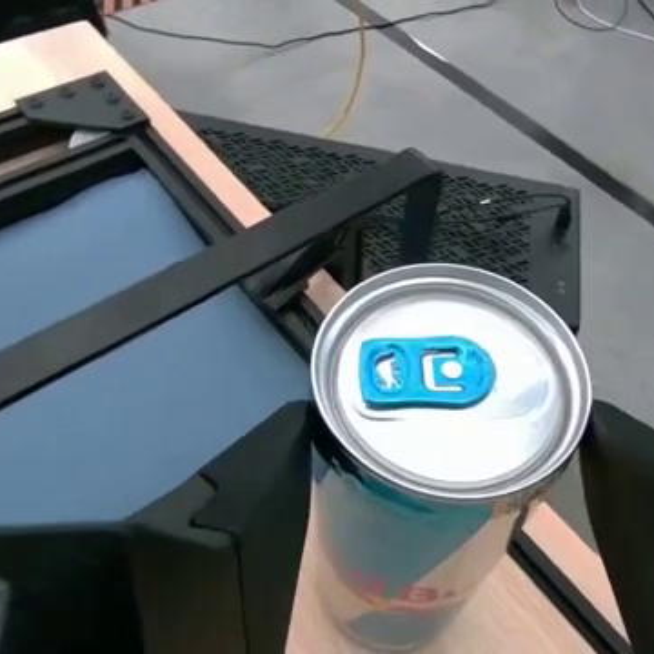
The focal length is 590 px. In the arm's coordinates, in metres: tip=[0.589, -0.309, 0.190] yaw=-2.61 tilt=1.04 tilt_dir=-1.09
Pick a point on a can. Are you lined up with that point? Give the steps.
Can: at (444, 427)
Spot straight below the gripper: (454, 430)
Offset right in the image ≈ -0.004 m
Offset up in the image ≈ -0.005 m
Image right, in the arm's axes = (cos(yaw), sin(yaw)) = (cos(-2.61), sin(-2.61)) = (-0.862, -0.507)
Image up, in the arm's axes = (-sin(yaw), cos(yaw)) = (0.507, -0.862)
Move = offset right * image right + offset up * image up = -0.004 * (-0.862, -0.507) + (-0.005) * (0.507, -0.862) = (0.001, 0.006) m
New position = tip + move = (0.589, -0.309) + (0.001, 0.006) = (0.590, -0.303) m
Distance to move = sqrt(0.001^2 + 0.006^2) = 0.006 m
Lined up (within 0.02 m)? 0.006 < 0.02, so yes
